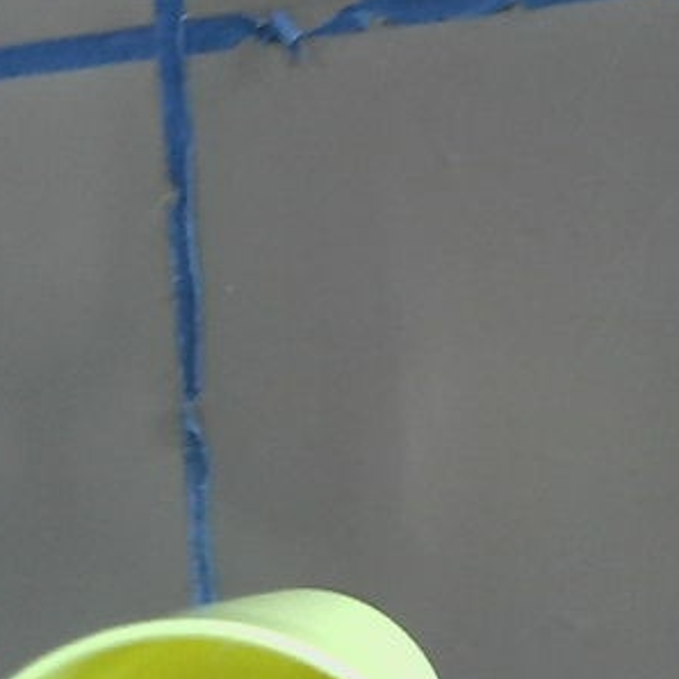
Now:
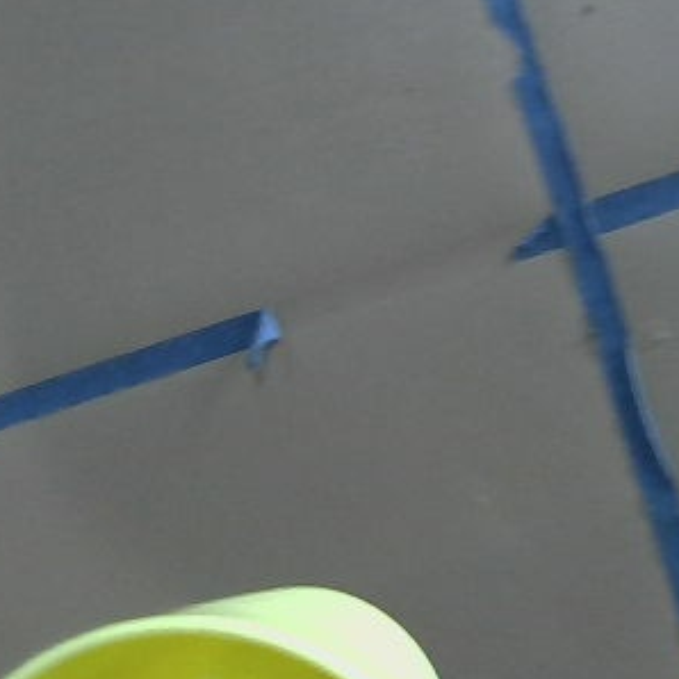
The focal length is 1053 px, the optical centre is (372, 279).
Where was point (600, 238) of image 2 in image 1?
out of view
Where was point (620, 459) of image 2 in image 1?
out of view
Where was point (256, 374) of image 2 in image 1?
out of view
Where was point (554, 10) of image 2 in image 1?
out of view
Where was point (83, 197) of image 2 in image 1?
out of view
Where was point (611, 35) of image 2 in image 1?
out of view
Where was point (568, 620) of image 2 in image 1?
out of view
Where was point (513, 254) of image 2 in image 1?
out of view
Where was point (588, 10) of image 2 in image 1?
out of view
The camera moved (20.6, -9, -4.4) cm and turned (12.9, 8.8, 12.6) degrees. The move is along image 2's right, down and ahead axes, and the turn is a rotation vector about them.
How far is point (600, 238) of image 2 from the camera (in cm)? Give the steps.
Same point in image 1: out of view, so can't triangulate
Estimated depth ≈ 29.3 cm
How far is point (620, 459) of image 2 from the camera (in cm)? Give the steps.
Same point in image 1: out of view, so can't triangulate
Estimated depth ≈ 28.6 cm
